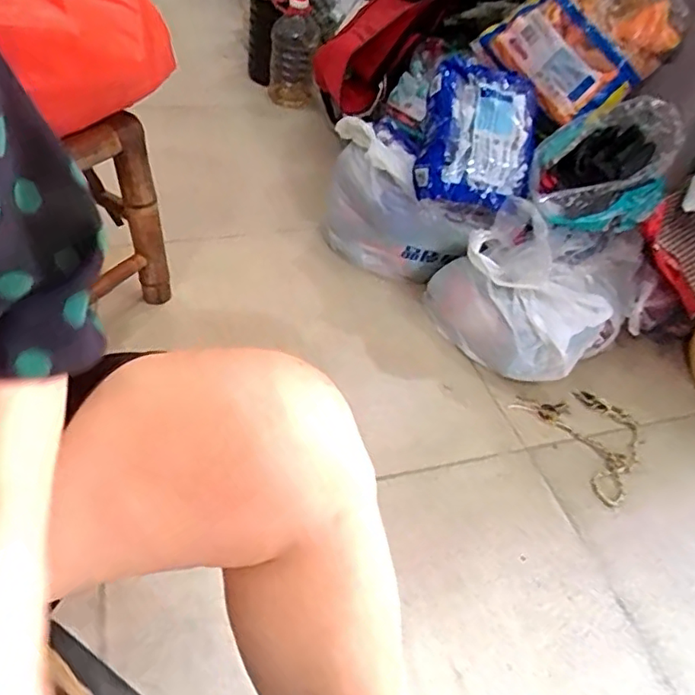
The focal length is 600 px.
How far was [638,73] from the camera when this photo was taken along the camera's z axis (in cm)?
91.4

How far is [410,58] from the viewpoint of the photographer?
3.773ft

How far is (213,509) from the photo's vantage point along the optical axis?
1.159 feet

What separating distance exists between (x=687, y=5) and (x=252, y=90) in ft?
3.75

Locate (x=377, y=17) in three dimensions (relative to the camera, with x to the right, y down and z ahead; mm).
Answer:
(62, -691, 1232)

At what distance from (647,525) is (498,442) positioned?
223 millimetres

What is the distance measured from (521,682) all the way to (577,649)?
0.08 m

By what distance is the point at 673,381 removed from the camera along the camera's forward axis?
3.526ft

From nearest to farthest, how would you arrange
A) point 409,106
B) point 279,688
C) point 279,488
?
point 279,488, point 279,688, point 409,106

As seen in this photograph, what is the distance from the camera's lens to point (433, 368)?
3.356 ft

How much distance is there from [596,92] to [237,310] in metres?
0.67

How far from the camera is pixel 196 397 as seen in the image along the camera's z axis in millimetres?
358

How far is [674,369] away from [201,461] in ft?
3.31

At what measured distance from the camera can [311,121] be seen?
5.148ft

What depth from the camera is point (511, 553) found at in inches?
30.54

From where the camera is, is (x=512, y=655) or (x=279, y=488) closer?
(x=279, y=488)

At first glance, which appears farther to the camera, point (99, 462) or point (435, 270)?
point (435, 270)

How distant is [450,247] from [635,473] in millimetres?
458

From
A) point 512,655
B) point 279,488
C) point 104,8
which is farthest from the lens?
point 512,655

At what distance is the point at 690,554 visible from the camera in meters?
0.80

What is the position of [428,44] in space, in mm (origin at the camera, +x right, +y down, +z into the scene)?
(154, -574, 1117)

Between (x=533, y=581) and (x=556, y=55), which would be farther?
(x=556, y=55)

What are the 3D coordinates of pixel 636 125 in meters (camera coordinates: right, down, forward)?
(0.431, -0.330, 0.887)
